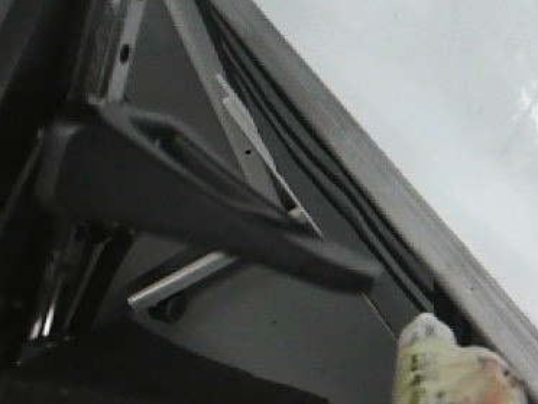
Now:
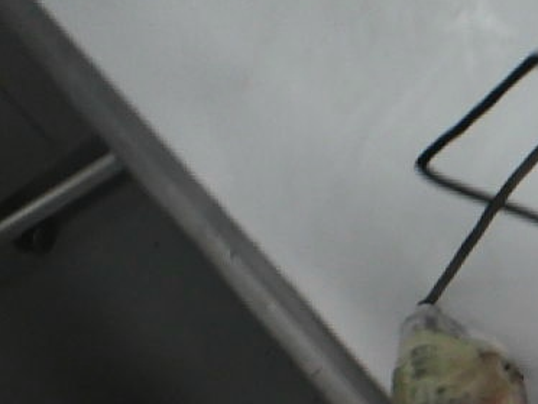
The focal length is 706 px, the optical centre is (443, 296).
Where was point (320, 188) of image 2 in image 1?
out of view
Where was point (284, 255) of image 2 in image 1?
[515, 290]
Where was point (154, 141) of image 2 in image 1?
[406, 198]
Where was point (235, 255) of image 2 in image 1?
[469, 289]
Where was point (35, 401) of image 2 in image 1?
out of view
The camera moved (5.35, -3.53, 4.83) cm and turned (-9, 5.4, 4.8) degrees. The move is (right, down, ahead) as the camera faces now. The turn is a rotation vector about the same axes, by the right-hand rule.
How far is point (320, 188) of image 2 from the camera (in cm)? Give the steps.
Match in image 1: out of view, so can't triangulate
Depth by eye ≈ 22.3 cm
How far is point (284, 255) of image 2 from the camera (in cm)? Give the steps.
Match in image 1: (515, 290)
Lens distortion: small
Corrected for the turn = (515, 290) rotated by (9, -5.4, -4.8) degrees = (443, 175)
Shift in x = 443 - 284 = 159 px
Pixels from centre = 443 - 443 = 0 px
Depth = (focal length · move right - pixels from centre · move ahead) / shift = (706 · 5.35 - 0 · 4.83) / 159 = (3777.1 - 0) / 159 = 3777.1 / 159 = 23.8 cm
